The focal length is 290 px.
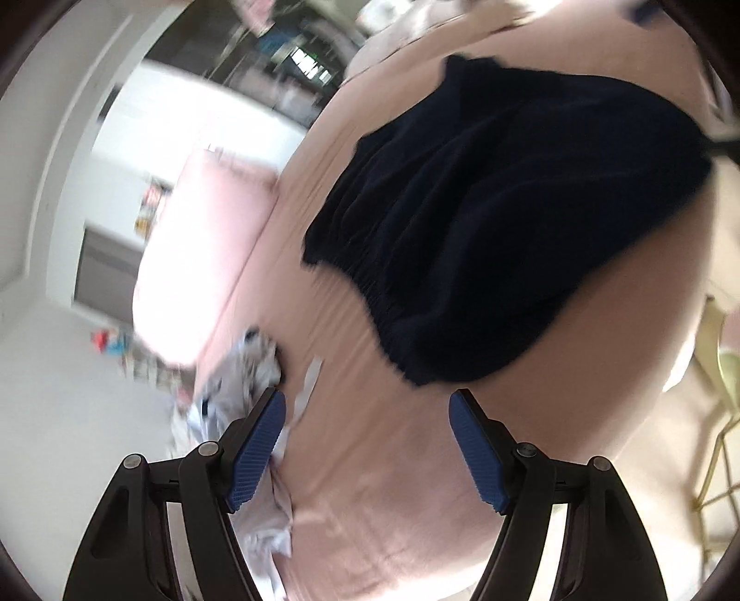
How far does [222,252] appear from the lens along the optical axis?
0.816 metres

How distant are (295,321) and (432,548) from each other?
0.963 ft

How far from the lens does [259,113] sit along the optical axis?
4.862 feet

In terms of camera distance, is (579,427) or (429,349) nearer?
(579,427)

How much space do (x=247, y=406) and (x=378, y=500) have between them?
188 mm

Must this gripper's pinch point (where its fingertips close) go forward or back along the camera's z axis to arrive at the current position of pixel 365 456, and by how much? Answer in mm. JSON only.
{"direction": "forward", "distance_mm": 37}

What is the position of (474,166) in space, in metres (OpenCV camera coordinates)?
(0.070, -0.094, 0.155)

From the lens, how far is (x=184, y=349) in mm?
928

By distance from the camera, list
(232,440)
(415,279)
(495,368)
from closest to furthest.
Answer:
1. (232,440)
2. (495,368)
3. (415,279)

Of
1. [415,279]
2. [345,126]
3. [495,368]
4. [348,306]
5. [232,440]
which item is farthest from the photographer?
[345,126]

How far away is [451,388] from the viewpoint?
13.9 centimetres

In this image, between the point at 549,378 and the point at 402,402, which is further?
the point at 402,402

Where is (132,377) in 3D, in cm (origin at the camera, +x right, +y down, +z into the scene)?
(-183.7, 50.3, 167.7)

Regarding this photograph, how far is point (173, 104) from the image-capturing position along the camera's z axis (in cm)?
114.7

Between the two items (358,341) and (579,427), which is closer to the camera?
(579,427)

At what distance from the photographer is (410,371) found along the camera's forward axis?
0.523 ft

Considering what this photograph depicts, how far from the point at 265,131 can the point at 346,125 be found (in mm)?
1439

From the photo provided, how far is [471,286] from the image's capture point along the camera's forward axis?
131 millimetres

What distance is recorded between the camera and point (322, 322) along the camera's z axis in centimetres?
28.4

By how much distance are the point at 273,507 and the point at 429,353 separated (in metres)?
0.206

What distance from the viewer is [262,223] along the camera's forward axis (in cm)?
83.2

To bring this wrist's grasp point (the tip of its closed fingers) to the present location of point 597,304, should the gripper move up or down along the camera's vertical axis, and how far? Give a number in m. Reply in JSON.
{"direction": "up", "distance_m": 0.039}

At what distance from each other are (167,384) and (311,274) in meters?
2.233

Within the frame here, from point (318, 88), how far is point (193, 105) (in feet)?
3.069

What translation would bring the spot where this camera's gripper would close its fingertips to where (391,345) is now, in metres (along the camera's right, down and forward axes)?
(0.017, -0.015, 0.048)

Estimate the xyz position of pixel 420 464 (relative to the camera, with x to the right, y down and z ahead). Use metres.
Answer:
(0.029, 0.079, 0.133)

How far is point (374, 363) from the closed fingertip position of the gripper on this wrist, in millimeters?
65
